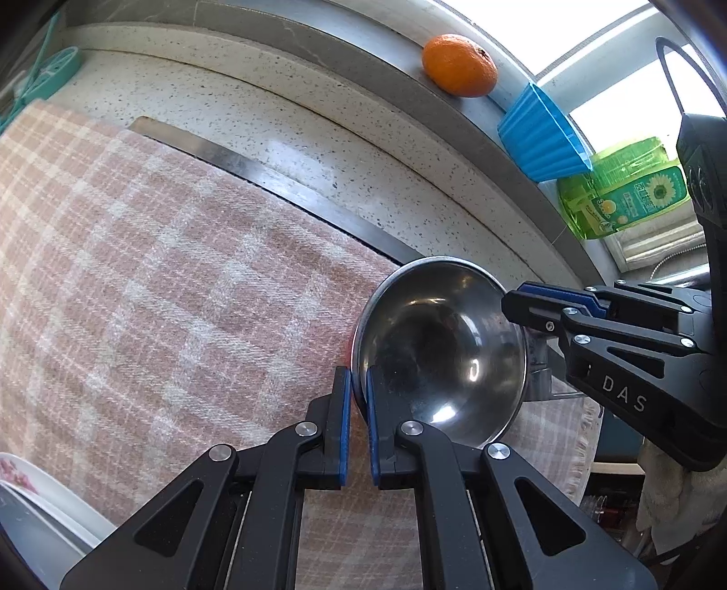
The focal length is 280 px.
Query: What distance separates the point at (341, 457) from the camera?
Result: About 7.0 cm
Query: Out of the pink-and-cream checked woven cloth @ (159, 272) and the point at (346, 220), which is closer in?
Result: The pink-and-cream checked woven cloth @ (159, 272)
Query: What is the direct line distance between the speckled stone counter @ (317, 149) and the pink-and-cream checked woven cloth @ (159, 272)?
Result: About 17.8 cm
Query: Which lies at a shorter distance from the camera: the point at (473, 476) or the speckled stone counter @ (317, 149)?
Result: The point at (473, 476)
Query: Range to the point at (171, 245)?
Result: About 13.6 cm
